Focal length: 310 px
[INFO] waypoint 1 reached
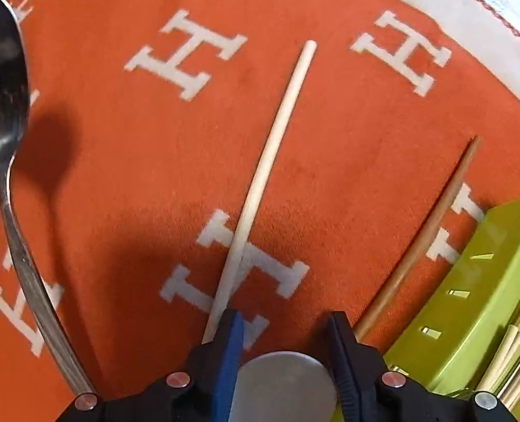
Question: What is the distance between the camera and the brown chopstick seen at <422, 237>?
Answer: 121 millimetres

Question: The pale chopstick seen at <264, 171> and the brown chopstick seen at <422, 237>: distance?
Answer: 73 millimetres

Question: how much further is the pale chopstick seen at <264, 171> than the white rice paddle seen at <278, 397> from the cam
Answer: 30 millimetres

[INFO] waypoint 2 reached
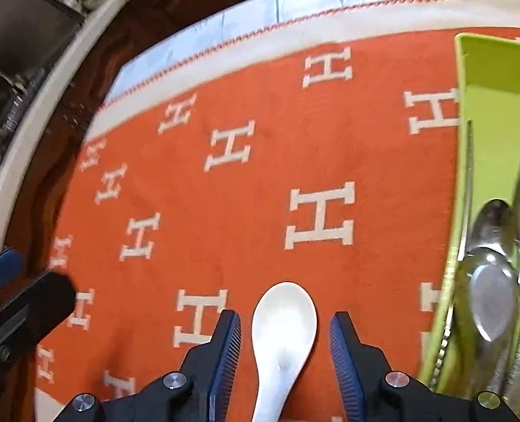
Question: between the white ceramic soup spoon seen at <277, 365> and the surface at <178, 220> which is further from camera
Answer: the surface at <178, 220>

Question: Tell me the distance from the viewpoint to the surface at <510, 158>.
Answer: 152 millimetres

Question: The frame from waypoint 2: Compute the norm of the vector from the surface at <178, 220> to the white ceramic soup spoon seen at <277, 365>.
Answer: 149 millimetres

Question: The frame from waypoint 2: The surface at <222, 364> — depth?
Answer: 86 millimetres

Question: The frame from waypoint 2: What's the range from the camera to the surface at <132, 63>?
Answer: 521 millimetres

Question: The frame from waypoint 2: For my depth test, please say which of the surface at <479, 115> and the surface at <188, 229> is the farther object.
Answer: the surface at <188, 229>

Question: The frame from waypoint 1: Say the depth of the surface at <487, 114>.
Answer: 129 millimetres

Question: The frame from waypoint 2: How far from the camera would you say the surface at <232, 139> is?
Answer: 272 millimetres

